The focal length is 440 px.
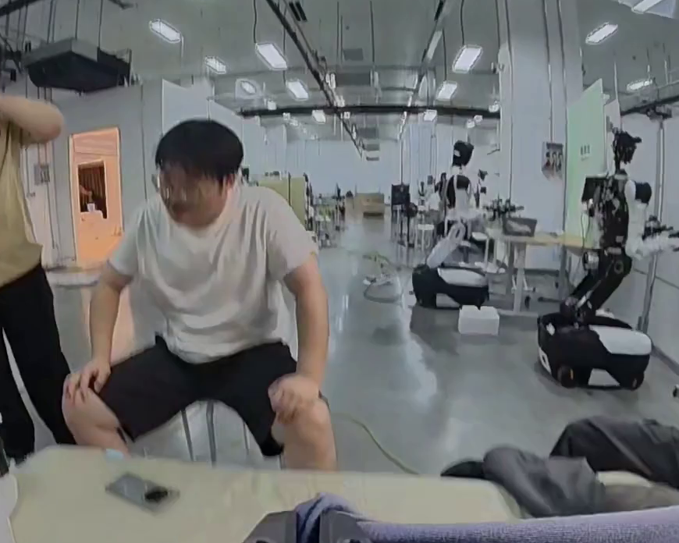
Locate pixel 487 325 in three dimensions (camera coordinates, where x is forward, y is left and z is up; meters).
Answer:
(3.299, -1.150, -0.400)

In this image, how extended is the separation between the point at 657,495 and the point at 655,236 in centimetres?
213.4

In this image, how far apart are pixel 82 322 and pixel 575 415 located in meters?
4.17

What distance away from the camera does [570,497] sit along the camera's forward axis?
0.64 meters

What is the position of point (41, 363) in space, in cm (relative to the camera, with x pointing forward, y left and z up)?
(137.7, 111.0, -31.8)

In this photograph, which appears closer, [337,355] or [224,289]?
[224,289]

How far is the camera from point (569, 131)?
13.626ft

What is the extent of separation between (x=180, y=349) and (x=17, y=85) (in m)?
7.39

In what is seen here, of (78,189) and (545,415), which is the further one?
(78,189)

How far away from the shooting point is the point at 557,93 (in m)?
5.22

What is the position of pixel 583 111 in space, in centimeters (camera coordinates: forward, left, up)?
(363.1, -228.2, 154.1)

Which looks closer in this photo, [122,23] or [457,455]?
[457,455]

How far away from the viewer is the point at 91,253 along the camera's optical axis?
21.990ft

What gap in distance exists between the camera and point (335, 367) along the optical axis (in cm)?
276.1

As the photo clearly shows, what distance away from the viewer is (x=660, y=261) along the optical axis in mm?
2883

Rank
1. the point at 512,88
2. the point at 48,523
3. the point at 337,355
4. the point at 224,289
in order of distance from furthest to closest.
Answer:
1. the point at 512,88
2. the point at 337,355
3. the point at 224,289
4. the point at 48,523

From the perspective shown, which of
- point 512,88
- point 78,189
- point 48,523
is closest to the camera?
point 48,523

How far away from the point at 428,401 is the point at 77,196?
665.1 cm

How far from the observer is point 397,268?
5610 mm

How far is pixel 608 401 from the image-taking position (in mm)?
2176

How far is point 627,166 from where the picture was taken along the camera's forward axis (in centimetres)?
229.6

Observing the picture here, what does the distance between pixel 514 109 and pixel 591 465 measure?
5.40 metres

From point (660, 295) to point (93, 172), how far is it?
766.6 cm
